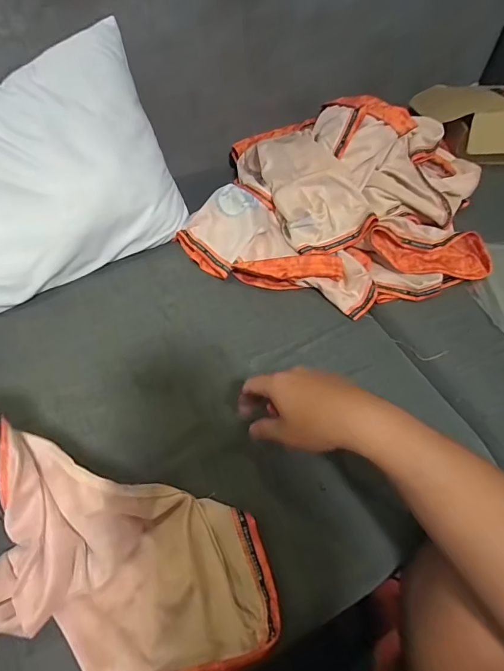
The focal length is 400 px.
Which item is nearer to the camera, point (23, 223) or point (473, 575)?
point (473, 575)

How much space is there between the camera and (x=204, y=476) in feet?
1.39

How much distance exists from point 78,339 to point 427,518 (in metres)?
0.45

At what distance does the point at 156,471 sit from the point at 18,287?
1.080 feet

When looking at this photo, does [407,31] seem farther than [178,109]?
Yes

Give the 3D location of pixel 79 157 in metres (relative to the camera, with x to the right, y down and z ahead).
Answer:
(-0.232, -0.240, 0.522)

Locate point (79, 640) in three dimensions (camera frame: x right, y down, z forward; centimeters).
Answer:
(-14.4, 25.3, 33.3)

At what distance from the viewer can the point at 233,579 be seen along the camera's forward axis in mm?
375

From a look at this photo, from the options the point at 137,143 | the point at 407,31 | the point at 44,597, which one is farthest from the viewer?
the point at 407,31

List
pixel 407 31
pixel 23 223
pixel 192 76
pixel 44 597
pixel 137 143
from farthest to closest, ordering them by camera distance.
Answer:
pixel 407 31, pixel 192 76, pixel 137 143, pixel 23 223, pixel 44 597

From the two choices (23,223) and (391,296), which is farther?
(391,296)

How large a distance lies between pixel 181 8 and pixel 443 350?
635mm

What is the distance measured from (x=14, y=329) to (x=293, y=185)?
0.47 m

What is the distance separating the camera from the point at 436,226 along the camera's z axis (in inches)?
25.27

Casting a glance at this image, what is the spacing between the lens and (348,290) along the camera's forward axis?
1.964 feet

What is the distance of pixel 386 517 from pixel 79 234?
0.53 metres

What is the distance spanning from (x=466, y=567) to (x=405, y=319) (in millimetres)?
360

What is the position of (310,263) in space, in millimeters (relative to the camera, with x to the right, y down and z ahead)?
(85, -106, 577)

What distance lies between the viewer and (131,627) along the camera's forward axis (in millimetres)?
346

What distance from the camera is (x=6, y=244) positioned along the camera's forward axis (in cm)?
51.9

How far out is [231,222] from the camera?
62.0cm

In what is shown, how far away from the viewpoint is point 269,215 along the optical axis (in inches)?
25.94

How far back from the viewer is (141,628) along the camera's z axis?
0.35m
